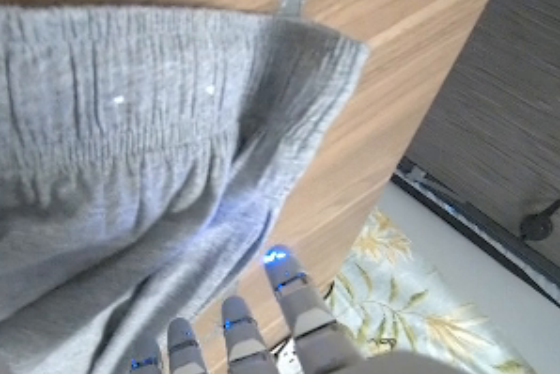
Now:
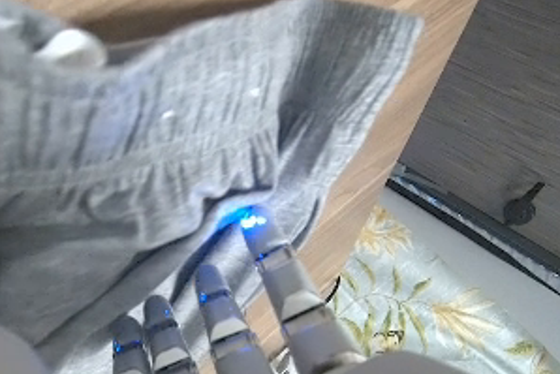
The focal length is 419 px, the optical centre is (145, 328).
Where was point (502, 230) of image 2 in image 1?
[517, 244]
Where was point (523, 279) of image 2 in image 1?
[534, 296]
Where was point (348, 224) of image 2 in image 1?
[346, 230]
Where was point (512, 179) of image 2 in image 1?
[531, 194]
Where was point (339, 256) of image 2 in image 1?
[335, 260]
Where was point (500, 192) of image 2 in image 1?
[519, 206]
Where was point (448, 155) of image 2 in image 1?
[468, 163]
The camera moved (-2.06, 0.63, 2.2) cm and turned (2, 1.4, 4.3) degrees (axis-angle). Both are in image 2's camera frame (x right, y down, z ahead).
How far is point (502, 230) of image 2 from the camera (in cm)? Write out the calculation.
In image 1: (517, 244)
Lens distortion: small, but non-square pixels can throw off triangulation
Estimated depth ~ 151.7 cm
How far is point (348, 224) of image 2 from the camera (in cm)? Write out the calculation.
In image 1: (346, 230)
Lens distortion: small, but non-square pixels can throw off triangulation
Estimated depth ~ 45.2 cm
